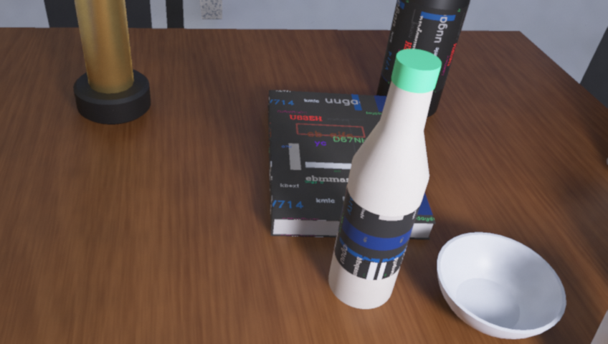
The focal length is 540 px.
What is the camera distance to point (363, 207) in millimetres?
411

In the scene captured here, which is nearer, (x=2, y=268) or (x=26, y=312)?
(x=26, y=312)

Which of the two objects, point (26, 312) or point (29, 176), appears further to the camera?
point (29, 176)

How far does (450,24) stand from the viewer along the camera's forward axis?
649 mm

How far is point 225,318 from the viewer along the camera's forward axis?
1.500ft

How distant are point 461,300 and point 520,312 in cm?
5.3

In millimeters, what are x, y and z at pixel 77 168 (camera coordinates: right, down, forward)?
(-247, -4, 585)

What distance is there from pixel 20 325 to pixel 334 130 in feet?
1.254

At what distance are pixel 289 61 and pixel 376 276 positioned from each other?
1.504 feet

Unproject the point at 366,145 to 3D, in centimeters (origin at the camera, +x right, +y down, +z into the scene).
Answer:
(4.6, -1.9, 40.0)

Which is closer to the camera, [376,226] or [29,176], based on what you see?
[376,226]

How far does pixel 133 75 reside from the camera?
0.662 m

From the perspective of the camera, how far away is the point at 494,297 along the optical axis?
50.0 centimetres

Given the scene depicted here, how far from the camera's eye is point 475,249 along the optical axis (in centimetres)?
51.6

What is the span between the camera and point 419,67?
348mm

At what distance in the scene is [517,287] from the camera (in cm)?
50.5

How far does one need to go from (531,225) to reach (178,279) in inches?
14.92
